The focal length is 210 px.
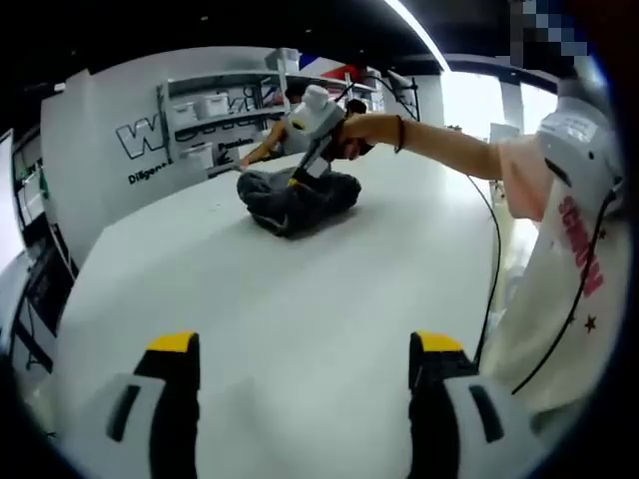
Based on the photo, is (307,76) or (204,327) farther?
(307,76)

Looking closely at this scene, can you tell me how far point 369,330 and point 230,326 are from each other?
0.131m

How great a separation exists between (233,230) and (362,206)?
25.5 centimetres

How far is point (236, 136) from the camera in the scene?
9.481ft

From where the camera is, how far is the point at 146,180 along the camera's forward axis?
1770 millimetres

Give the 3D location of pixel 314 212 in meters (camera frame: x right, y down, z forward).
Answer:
(-0.002, -0.044, 0.333)

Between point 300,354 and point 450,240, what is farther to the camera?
point 450,240

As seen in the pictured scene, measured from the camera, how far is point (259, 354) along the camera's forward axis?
153 mm

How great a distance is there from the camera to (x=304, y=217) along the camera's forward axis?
0.325 meters

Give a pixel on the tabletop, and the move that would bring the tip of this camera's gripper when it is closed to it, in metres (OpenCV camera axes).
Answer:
[300,309], offset (-0.012, 0.017, 0.071)

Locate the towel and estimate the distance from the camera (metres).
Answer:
[297, 200], 0.313 metres

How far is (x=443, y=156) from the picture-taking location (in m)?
0.299

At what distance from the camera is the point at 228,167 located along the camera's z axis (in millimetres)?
2073

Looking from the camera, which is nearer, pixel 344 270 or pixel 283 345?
pixel 283 345

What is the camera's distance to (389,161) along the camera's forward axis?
0.828 m

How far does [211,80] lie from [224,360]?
3021mm

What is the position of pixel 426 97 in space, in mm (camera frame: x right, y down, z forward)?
(3369, -4291, 4585)

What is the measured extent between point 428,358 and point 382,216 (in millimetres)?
308

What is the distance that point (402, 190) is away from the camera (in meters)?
0.475
